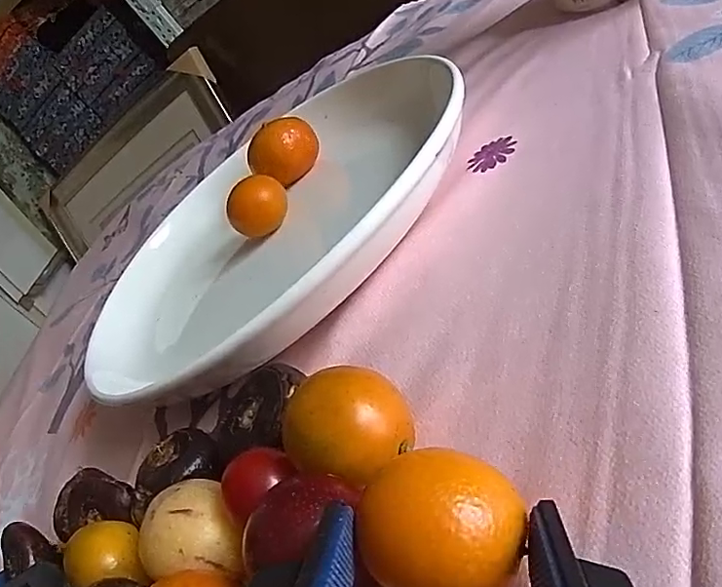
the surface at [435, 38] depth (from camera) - 454 mm
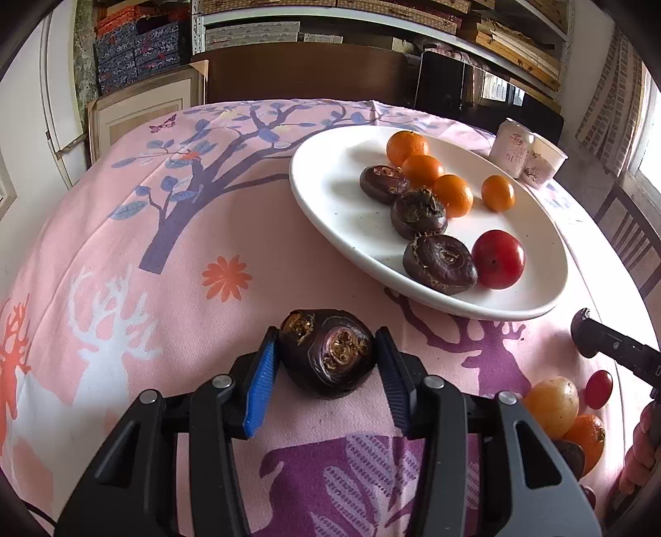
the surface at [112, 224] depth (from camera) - 167 mm
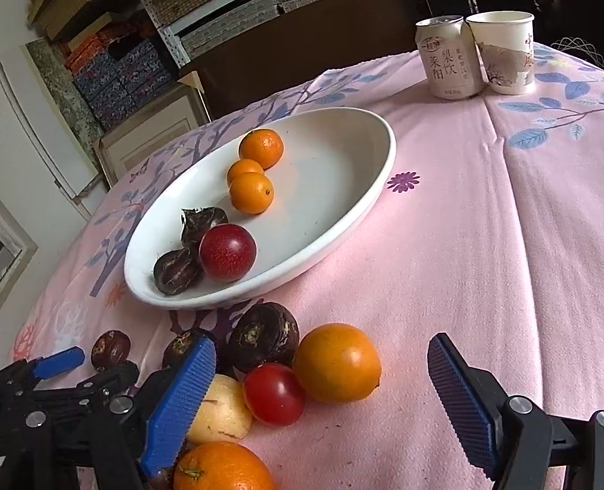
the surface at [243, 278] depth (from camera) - 226 mm
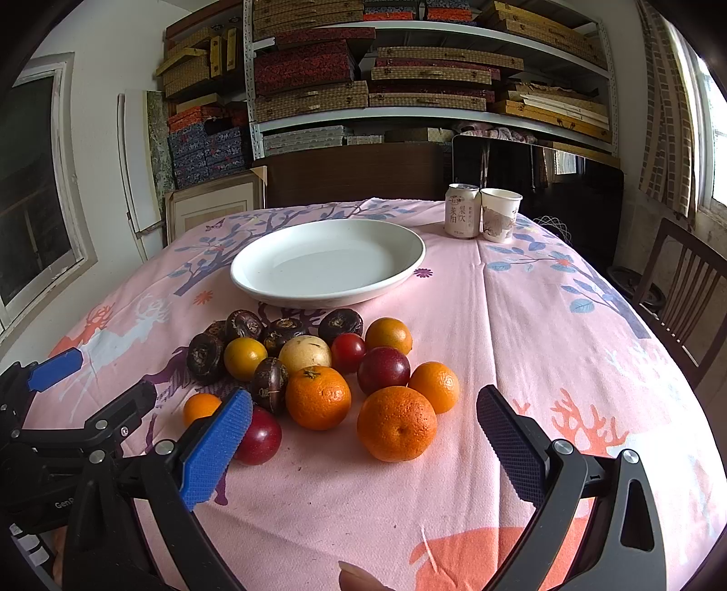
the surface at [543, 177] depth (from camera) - 957 mm
